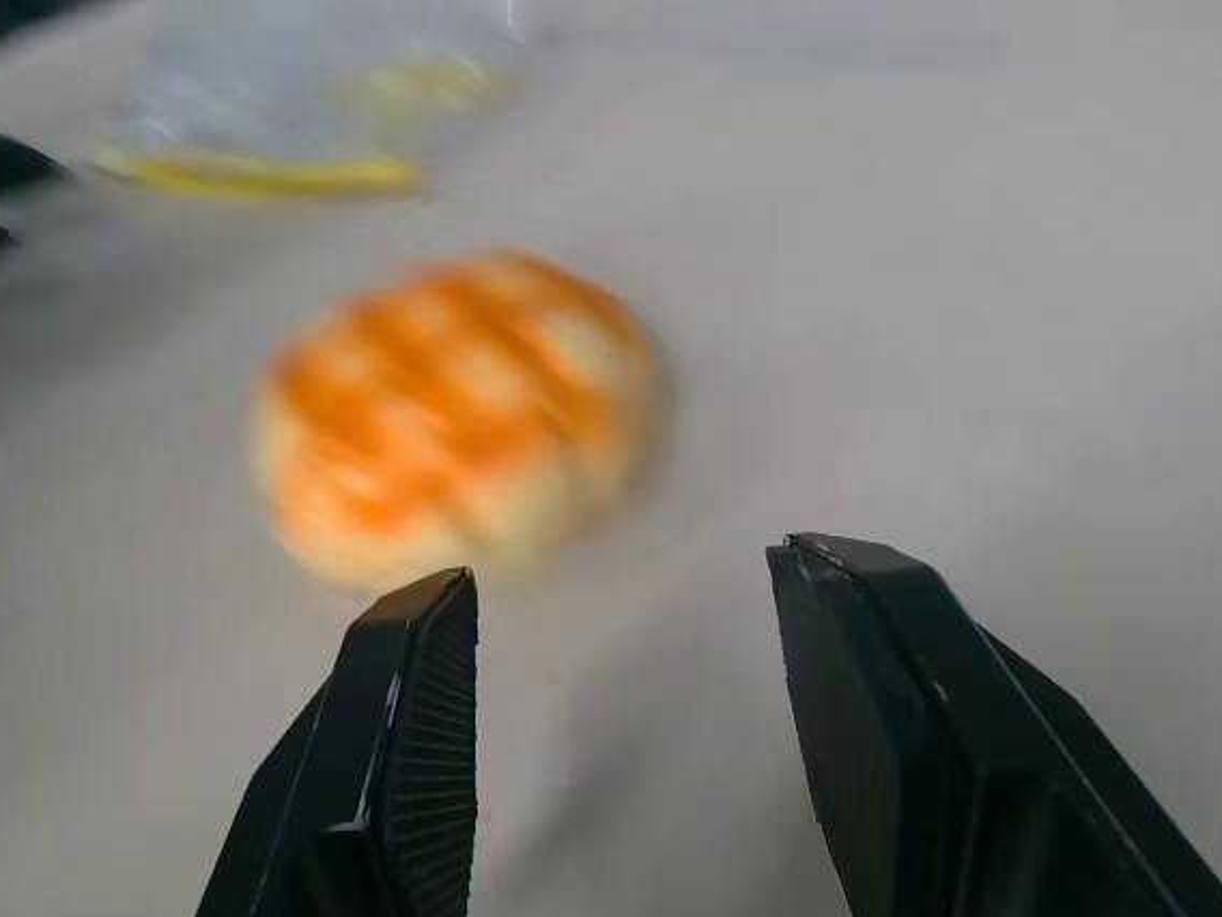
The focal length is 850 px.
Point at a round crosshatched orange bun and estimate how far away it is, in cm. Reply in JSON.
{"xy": [461, 416], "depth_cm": 17.0}
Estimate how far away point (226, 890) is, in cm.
6.0
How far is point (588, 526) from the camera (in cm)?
18.1
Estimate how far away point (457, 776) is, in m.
0.081
